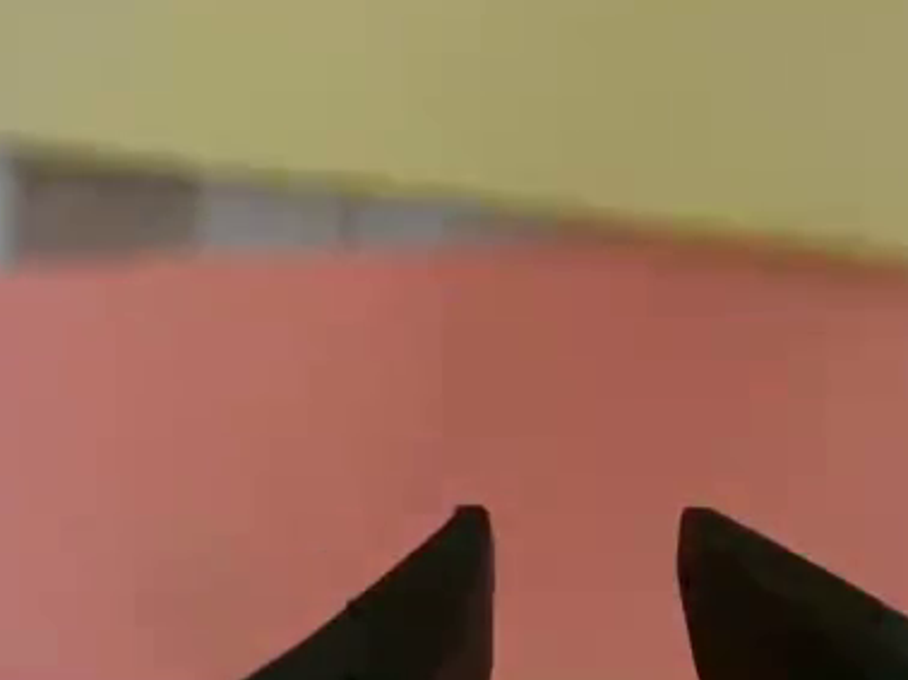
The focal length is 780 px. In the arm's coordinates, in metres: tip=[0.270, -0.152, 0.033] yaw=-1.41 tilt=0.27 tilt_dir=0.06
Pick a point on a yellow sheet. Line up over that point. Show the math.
Yellow sheet: at (546, 94)
Spot straight below the gripper: (576, 507)
Offset right in the picture ≈ -0.006 m
Offset up in the picture ≈ 0.071 m
Picture right, in the arm's axes = (cos(yaw), sin(yaw)) = (cos(-1.41), sin(-1.41)) = (0.160, -0.987)
Picture up, in the arm's axes = (-sin(yaw), cos(yaw)) = (0.987, 0.160)
Move = offset right × picture right + offset up × picture up = -0.006 × (0.160, -0.987) + 0.071 × (0.987, 0.160) = (0.069, 0.017) m
Target = tip + move = (0.270, -0.152) + (0.069, 0.017) = (0.339, -0.135) m
Distance to move = √(0.069² + 0.017²) = 0.071 m
Lined up already (within 0.02 m)? 0.071 ≥ 0.02, so no
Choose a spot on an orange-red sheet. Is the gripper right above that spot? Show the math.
Orange-red sheet: at (469, 436)
Spot straight below the gripper: (576, 507)
Offset right in the picture ≈ -0.020 m
Offset up in the picture ≈ 0.013 m
Picture right, in the arm's axes = (cos(yaw), sin(yaw)) = (cos(-1.41), sin(-1.41)) = (0.160, -0.987)
Picture up, in the arm's axes = (-sin(yaw), cos(yaw)) = (0.987, 0.160)
Move = offset right × picture right + offset up × picture up = -0.020 × (0.160, -0.987) + 0.013 × (0.987, 0.160) = (0.010, 0.022) m
Target = tip + move = (0.270, -0.152) + (0.010, 0.022) = (0.280, -0.130) m
Distance to move = √(0.010² + 0.022²) = 0.024 m
Lined up (within 0.02 m)? 0.024 ≥ 0.02, so no
